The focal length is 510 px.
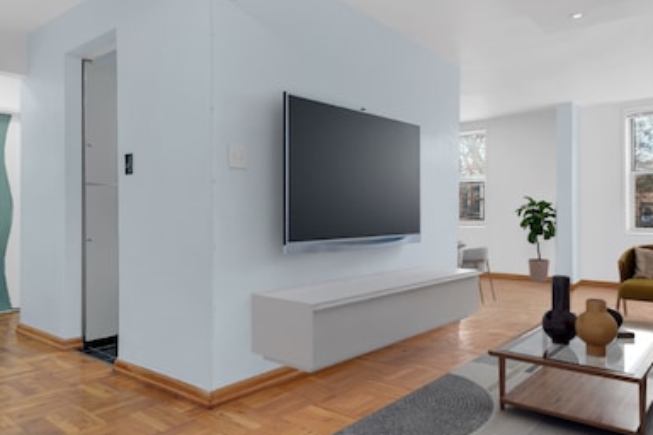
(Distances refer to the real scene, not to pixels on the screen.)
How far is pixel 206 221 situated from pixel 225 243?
6.0 inches

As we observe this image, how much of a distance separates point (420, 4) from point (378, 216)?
1448 millimetres

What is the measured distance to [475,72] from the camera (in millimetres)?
5240

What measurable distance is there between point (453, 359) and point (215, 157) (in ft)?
6.92

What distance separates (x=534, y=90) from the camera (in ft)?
20.1

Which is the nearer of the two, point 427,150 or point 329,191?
point 329,191

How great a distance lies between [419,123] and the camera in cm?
425

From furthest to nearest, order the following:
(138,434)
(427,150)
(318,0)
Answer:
1. (427,150)
2. (318,0)
3. (138,434)

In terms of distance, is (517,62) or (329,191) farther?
(517,62)

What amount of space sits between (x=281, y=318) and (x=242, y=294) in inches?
10.4

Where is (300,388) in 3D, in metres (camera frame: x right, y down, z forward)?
(-0.16, 0.96, 2.90)

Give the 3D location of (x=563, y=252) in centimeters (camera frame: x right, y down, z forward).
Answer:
(298, 44, 682)

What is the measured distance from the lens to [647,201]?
6800mm

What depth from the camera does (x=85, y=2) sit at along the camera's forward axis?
3390 millimetres

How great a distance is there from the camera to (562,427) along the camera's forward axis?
2414 mm

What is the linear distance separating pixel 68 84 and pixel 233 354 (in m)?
2.35

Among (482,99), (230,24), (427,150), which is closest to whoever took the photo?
(230,24)

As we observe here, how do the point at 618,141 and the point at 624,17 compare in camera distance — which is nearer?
the point at 624,17

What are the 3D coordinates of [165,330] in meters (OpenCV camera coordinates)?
(-0.90, 0.63, 2.81)

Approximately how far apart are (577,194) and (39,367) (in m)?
6.47

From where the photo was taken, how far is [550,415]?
8.03ft

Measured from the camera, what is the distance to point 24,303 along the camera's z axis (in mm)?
3952

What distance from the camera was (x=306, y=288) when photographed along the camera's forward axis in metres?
3.07
